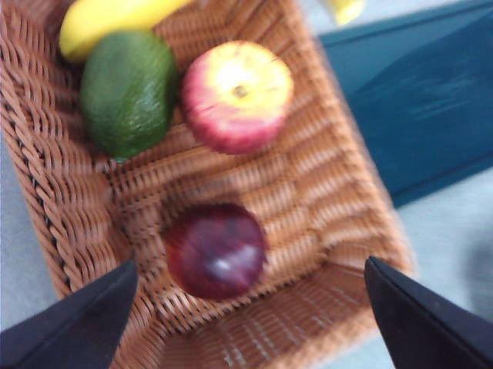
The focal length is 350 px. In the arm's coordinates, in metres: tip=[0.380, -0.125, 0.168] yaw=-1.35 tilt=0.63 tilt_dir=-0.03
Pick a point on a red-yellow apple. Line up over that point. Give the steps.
Red-yellow apple: pixel (237, 95)
Spot straight below the gripper: (231, 271)
Gap right in the image ≈ 0.001 m
Gap up in the image ≈ 0.101 m
Image right, in the arm's axes = (cos(yaw), sin(yaw)) = (cos(-1.35), sin(-1.35)) = (0.219, -0.976)
Image up, in the arm's axes = (-sin(yaw), cos(yaw)) = (0.976, 0.219)
Move = gap right × image right + gap up × image up = 0.001 × (0.219, -0.976) + 0.101 × (0.976, 0.219) = (0.099, 0.021) m
New position = tip + move = (0.380, -0.125) + (0.099, 0.021) = (0.479, -0.104) m
Distance to move = √(0.099² + 0.021²) = 0.101 m
Lined up to begin with (within 0.02 m)? 0.101 ≥ 0.02, so no
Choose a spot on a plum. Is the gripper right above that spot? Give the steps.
Plum: pixel (217, 249)
Spot straight below the gripper: (231, 271)
Gap right in the image ≈ -0.008 m
Gap up in the image ≈ 0.011 m
Image right, in the arm's axes = (cos(yaw), sin(yaw)) = (cos(-1.35), sin(-1.35)) = (0.219, -0.976)
Image up, in the arm's axes = (-sin(yaw), cos(yaw)) = (0.976, 0.219)
Move = gap right × image right + gap up × image up = -0.008 × (0.219, -0.976) + 0.011 × (0.976, 0.219) = (0.009, 0.010) m
New position = tip + move = (0.380, -0.125) + (0.009, 0.010) = (0.389, -0.115) m
Distance to move = √(0.009² + 0.010²) = 0.013 m
Lined up (within 0.02 m)? 0.013 < 0.02, so yes
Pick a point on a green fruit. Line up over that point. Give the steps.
Green fruit: pixel (127, 92)
Spot straight below the gripper: (231, 271)
Gap right in the image ≈ -0.063 m
Gap up in the image ≈ 0.102 m
Image right, in the arm's axes = (cos(yaw), sin(yaw)) = (cos(-1.35), sin(-1.35)) = (0.219, -0.976)
Image up, in the arm's axes = (-sin(yaw), cos(yaw)) = (0.976, 0.219)
Move = gap right × image right + gap up × image up = -0.063 × (0.219, -0.976) + 0.102 × (0.976, 0.219) = (0.086, 0.084) m
New position = tip + move = (0.380, -0.125) + (0.086, 0.084) = (0.466, -0.041) m
Distance to move = √(0.086² + 0.084²) = 0.120 m
Lined up to begin with (within 0.02 m)? 0.120 ≥ 0.02, so no
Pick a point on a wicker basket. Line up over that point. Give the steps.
Wicker basket: pixel (323, 193)
Spot straight below the gripper: (231, 271)
Gap right in the image ≈ 0.071 m
Gap up in the image ≈ 0.055 m
Image right, in the arm's axes = (cos(yaw), sin(yaw)) = (cos(-1.35), sin(-1.35)) = (0.219, -0.976)
Image up, in the arm's axes = (-sin(yaw), cos(yaw)) = (0.976, 0.219)
Move = gap right × image right + gap up × image up = 0.071 × (0.219, -0.976) + 0.055 × (0.976, 0.219) = (0.069, -0.057) m
New position = tip + move = (0.380, -0.125) + (0.069, -0.057) = (0.449, -0.182) m
Distance to move = √(0.069² + (-0.057)²) = 0.089 m
Lined up to begin with (within 0.02 m)? 0.089 ≥ 0.02, so no
